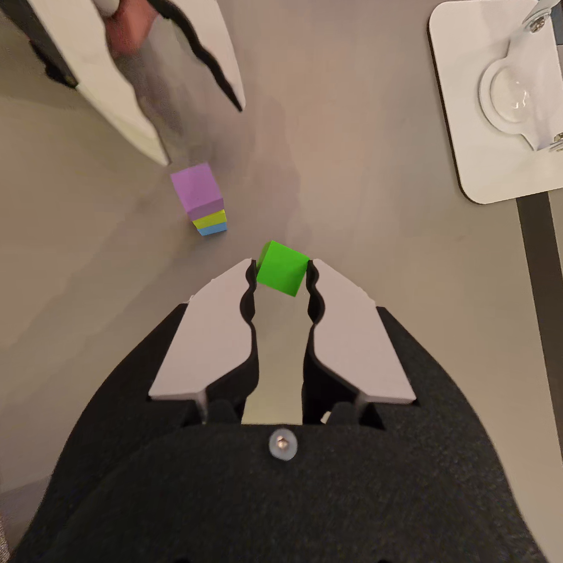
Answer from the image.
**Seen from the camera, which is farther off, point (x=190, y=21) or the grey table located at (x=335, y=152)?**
It would be the grey table located at (x=335, y=152).

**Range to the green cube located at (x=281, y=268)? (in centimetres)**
It's 13.5 cm away.

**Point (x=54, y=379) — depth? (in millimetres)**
Looks like 205 mm.

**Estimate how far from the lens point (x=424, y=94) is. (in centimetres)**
That's 26.2 cm.

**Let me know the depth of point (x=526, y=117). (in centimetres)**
Somewhere near 26.8 cm.

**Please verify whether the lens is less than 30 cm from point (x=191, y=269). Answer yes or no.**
yes

